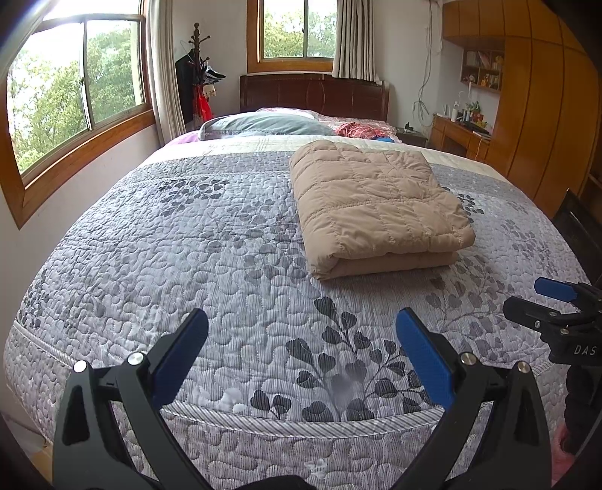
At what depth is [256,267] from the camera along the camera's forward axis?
327mm

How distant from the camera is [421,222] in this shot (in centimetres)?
28.5

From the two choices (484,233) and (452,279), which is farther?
(484,233)

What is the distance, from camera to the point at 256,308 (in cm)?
28.0

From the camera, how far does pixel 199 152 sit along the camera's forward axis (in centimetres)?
70.4

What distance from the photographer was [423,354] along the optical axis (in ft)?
0.284

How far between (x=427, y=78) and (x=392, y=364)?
3664mm

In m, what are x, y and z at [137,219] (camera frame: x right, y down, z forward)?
(-0.362, -0.065, 0.417)

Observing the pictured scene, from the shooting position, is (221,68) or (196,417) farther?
(221,68)

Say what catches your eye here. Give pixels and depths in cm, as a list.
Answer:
- dark wooden headboard [313, 92]: 241.9 cm
- grey-blue pillow [263, 124]: 103.9 cm
- red patterned cloth [357, 129]: 163.7 cm

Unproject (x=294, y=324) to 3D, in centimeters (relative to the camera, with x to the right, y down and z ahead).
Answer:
(-0.8, 9.0, 26.7)

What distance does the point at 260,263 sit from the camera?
1.090 ft

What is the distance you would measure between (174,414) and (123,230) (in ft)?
1.300

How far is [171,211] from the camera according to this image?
43.7cm

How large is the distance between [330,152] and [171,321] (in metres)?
0.396

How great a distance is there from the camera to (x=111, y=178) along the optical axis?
1176 mm

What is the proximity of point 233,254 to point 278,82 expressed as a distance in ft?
9.485

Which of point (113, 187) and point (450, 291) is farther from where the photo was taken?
point (113, 187)
